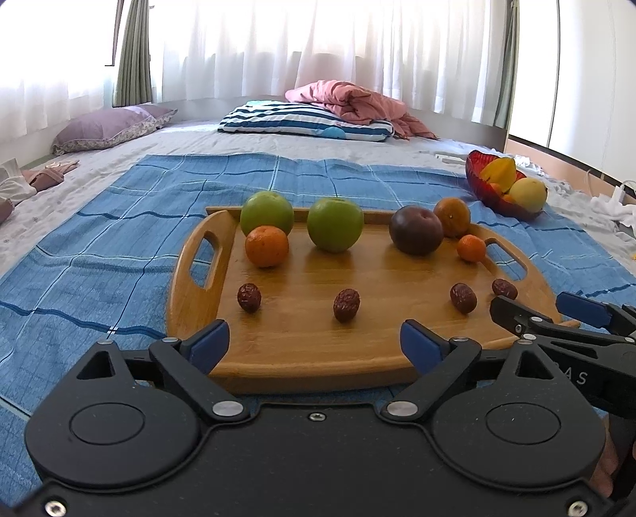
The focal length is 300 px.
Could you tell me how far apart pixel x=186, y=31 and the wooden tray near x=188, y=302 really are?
Roughly 173.3 cm.
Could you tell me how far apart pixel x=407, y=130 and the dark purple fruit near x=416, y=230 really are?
Roughly 132.1 cm.
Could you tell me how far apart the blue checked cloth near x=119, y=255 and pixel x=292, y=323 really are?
Roughly 21.9 cm.
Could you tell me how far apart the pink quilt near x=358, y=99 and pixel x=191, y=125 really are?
Roughly 81.5 cm.
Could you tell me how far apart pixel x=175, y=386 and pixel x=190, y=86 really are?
Roughly 178.2 cm.
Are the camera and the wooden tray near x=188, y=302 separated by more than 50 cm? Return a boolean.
False
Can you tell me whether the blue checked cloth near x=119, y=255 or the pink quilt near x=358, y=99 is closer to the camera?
The blue checked cloth.
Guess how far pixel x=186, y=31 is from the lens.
Roughly 117.0 cm.
